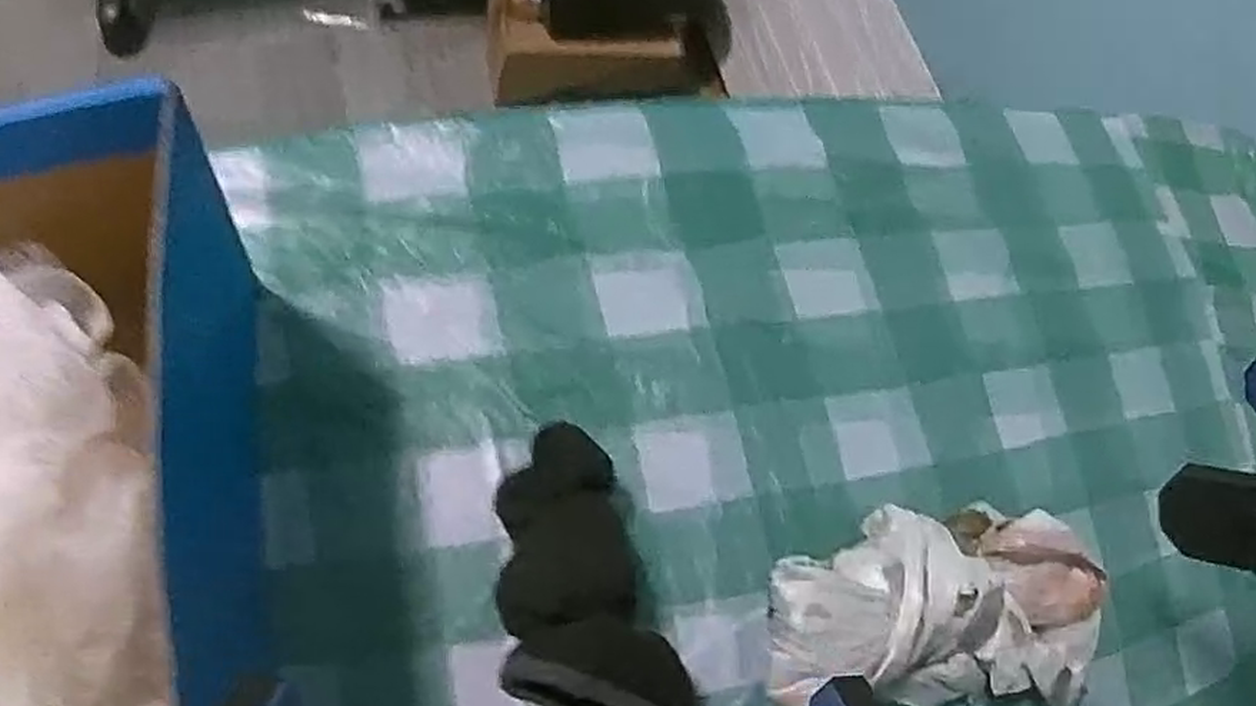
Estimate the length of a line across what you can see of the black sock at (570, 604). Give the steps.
Physical span: about 4.1 cm
Opposite edges: (504, 630), (644, 577)
Apparent span = sqrt((644 - 504)^2 + (630 - 577)^2) = 150 px
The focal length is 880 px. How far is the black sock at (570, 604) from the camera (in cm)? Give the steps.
Depth = focal length * physical span / apparent span = 880 * 4.1 / 150 = 24.1 cm
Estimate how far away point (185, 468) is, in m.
0.169
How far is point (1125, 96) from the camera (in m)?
0.474
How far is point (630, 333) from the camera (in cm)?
28.6
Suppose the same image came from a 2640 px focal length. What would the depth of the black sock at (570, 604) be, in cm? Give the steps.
Depth = focal length * physical span / apparent span = 2640 * 4.1 / 150 = 72.2 cm
